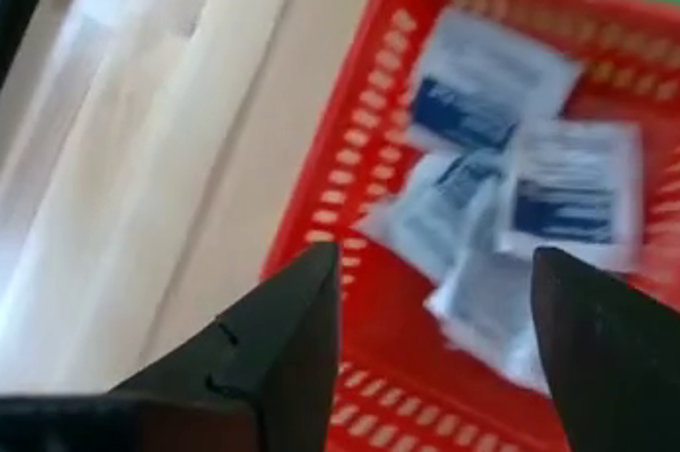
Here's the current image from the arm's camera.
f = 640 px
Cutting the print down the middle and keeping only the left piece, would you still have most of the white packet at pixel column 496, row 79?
No.
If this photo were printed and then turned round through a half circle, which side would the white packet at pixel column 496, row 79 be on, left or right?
Left.
